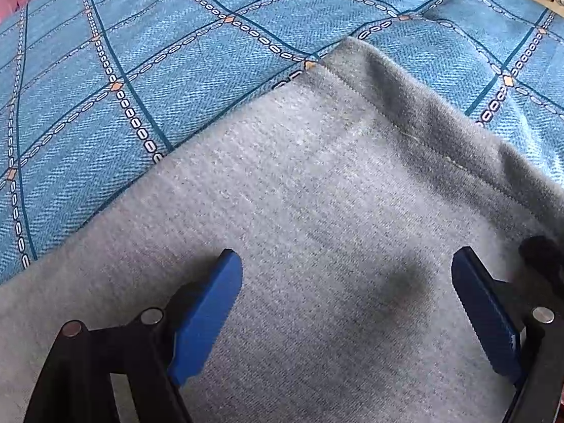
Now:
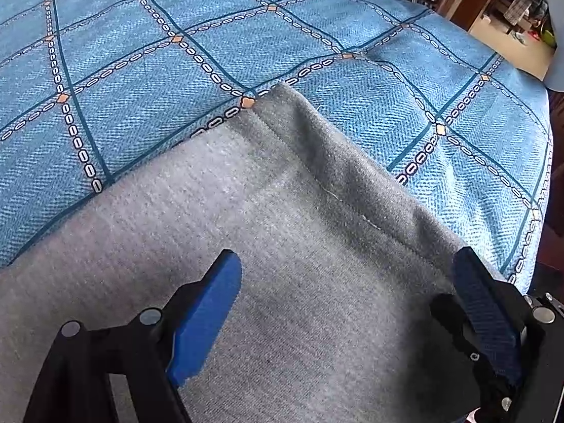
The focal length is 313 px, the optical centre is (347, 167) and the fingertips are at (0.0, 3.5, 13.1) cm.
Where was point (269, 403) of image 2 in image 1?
[355, 371]
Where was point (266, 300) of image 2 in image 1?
[350, 252]
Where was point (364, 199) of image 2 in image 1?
[447, 138]
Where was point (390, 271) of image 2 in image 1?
[480, 214]
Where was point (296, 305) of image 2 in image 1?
[384, 256]
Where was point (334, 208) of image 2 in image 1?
[416, 153]
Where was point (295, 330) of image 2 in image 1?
[384, 284]
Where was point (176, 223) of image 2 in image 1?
[248, 179]
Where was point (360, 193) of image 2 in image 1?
[443, 132]
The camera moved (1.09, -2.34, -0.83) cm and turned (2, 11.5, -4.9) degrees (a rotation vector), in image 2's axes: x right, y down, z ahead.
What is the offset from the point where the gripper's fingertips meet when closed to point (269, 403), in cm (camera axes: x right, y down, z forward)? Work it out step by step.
Same point in image 1: (355, 371)
Lens distortion: too large to triangulate
Depth ≈ 11.1 cm
Right of the camera ≈ -3.6 cm
Down from the camera ≈ 11.0 cm
Offset = (right, down, depth) - fingertips = (-3.6, 11.0, 11.1) - (0.0, 3.5, 13.1) = (-3.6, 7.5, -2.0) cm
Would closing now pinch that exact spot? no
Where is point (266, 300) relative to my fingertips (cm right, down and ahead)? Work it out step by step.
Same point in image 1: (350, 252)
Lens distortion: too large to triangulate
Depth ≈ 14.0 cm
Right of the camera ≈ -4.0 cm
Down from the camera ≈ 6.5 cm
Offset = (right, down, depth) - fingertips = (-4.0, 6.5, 14.0) - (0.0, 3.5, 13.1) = (-4.0, 3.0, 0.9) cm
Would closing now pinch that exact spot? no
